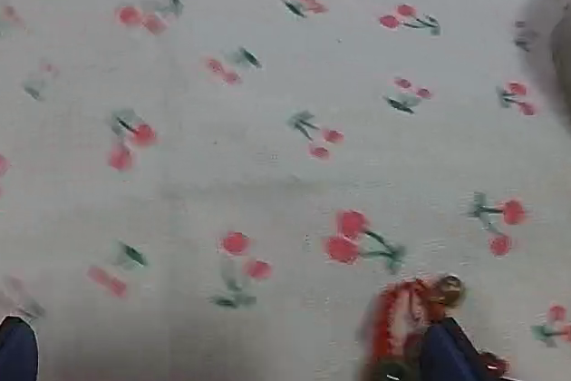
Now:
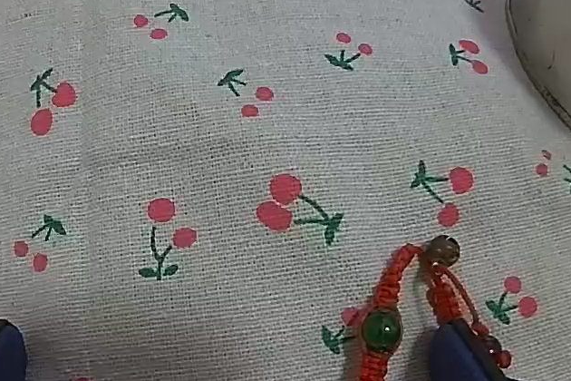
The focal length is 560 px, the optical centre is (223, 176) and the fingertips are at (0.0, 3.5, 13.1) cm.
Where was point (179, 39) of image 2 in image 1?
[249, 84]
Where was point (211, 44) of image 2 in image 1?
[280, 90]
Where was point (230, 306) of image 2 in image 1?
[302, 332]
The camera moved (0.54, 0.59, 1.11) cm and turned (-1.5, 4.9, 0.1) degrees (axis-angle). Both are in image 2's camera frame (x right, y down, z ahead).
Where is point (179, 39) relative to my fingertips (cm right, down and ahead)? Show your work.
In image 1: (249, 84)
Lens distortion: too large to triangulate
Depth ≈ 13.8 cm
Right of the camera = (x - centre x) × depth / focal length = (179 - 223) × 13.8 / 560 = -1.1 cm
Down from the camera = (y - centre y) × depth / focal length = (39 - 176) × 13.8 / 560 = -3.4 cm
From the fingertips = (right, down, depth) - fingertips = (-1.1, -3.4, 13.8) - (0.0, 3.5, 13.1) = (-1.1, -6.9, 0.7) cm
Between the fingers? no
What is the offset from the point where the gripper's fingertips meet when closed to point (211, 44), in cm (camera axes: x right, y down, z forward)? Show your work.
In image 1: (280, 90)
Lens distortion: small
Corrected for the turn = (280, 90) rotated by (1.5, -4.9, -0.1) degrees = (232, 75)
Shift in y = 75 - 44 = 31 px
Pixels from centre = 75 - 176 = -101 px
Depth = (focal length × move down - pixels from centre × move ahead) / shift = (560 × 0.59 - (-101) × 1.11) / 31 = (330.4 - (-112.11)) / 31 = 442.51 / 31 = 14.3 cm
Right of the camera = (x - centre x) × depth / focal length = (211 - 223) × 14.3 / 560 = -0.3 cm
Down from the camera = (y - centre y) × depth / focal length = (44 - 176) × 14.3 / 560 = -3.4 cm
From the fingertips = (right, down, depth) - fingertips = (-0.3, -3.4, 14.3) - (0.0, 3.5, 13.1) = (-0.3, -6.9, 1.2) cm
Between the fingers? no
